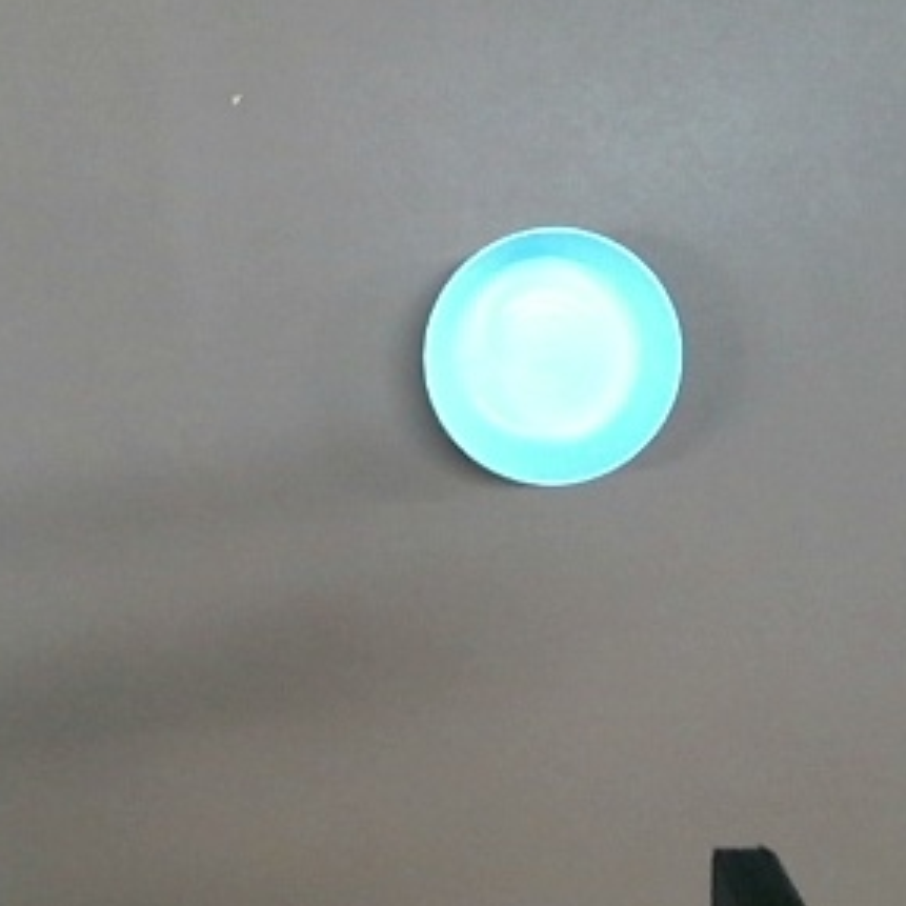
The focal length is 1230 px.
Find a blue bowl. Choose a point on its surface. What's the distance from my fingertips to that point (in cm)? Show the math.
Where the fingertips would meet: pixel (353, 873), depth ~ 16.4 cm
Blue bowl: pixel (557, 361), depth ~ 59.3 cm
Forward = object depth - fingertip depth = 59.3 - 16.4 = 42.9 cm
Right of the fingertips ~ 7.0 cm
Down from the fingertips ~ -9.2 cm
Total distance = sqrt(forward**2 + right**2 + down**2) = sqrt(42.9**2 + 7.0**2 + (-9.2)**2) = 44.4 cm
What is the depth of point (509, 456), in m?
0.590
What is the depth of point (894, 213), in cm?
59.2
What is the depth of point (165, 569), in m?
0.624
